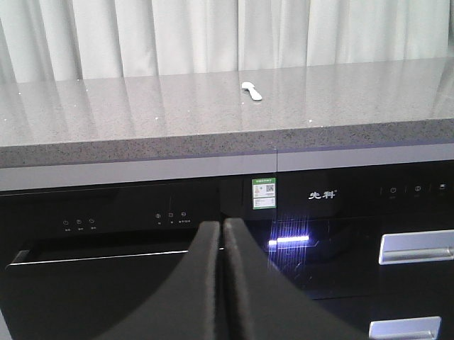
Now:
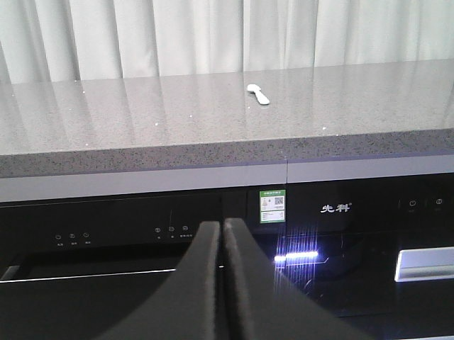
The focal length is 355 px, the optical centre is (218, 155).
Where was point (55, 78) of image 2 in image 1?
[59, 78]
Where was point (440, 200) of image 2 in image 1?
[418, 187]
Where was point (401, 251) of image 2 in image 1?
[383, 236]
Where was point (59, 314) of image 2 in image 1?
[66, 296]
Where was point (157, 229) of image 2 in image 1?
[158, 215]
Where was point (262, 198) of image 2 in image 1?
[255, 186]
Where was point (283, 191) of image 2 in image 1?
[273, 179]
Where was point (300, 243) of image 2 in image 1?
[290, 228]
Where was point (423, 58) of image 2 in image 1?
[410, 57]
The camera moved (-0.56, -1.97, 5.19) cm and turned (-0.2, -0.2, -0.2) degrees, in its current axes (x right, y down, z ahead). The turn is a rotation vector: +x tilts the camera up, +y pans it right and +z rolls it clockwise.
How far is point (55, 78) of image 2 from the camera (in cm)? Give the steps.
Same point in image 1: (59, 78)
Lens distortion: small
Without the rotation = (59, 78) rotated by (0.2, 0.2, 0.2) degrees = (61, 76)
Shift in x = 61 - 55 = 6 px, too small to triangulate
Estimated depth ~ 117.0 cm
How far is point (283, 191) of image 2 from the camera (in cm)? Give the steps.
Same point in image 1: (273, 179)
Lens distortion: small
Without the rotation = (273, 179) rotated by (0.2, 0.2, 0.2) degrees = (274, 178)
Shift in y = 178 - 191 = -13 px
Pixels from centre = 178 - 155 = 23 px
Depth = (focal length * move down - pixels from centre * move ahead) / shift = (355 * (-1.97) - 23 * 5.19) / (-13) = (-699.35 - 119.37) / (-13) = -818.72 / (-13) = 63.0 cm
